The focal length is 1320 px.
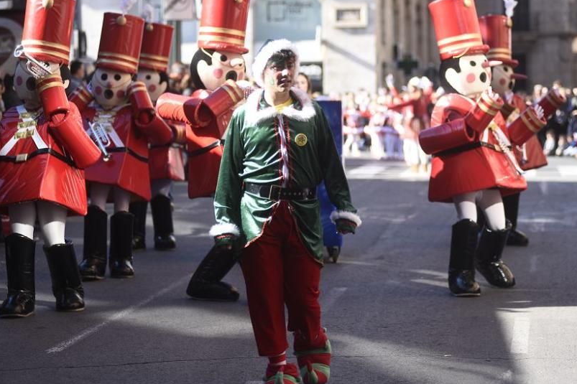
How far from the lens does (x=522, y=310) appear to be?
9.27 metres

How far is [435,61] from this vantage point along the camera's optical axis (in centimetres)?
5375

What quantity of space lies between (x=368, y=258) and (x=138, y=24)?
3.21 m

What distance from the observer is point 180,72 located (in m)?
21.8

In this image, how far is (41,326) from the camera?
28.7ft

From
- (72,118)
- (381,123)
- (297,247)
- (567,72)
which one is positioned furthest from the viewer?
(567,72)

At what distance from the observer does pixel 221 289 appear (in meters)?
9.79

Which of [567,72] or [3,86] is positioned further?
[567,72]

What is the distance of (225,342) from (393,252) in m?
4.87

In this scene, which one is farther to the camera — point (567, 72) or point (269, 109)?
point (567, 72)

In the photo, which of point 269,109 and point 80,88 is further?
point 80,88

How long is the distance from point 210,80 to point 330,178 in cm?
377

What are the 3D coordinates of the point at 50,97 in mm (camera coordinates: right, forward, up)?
(-1601, 8869, 638)

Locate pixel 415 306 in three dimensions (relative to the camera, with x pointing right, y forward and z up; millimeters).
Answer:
(912, 9496, -825)

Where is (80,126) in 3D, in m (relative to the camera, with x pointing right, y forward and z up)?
(-1.42, 9.04, 0.45)

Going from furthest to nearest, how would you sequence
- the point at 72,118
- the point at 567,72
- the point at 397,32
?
the point at 567,72 > the point at 397,32 > the point at 72,118

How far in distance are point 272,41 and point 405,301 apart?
3.32 meters

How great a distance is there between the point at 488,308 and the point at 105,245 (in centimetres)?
333

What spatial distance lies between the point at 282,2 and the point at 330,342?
33.5 m

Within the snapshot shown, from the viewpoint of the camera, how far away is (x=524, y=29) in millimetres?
61431

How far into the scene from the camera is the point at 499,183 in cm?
984

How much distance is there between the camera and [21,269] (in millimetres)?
8982

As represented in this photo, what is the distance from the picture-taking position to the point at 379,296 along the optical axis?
10025mm
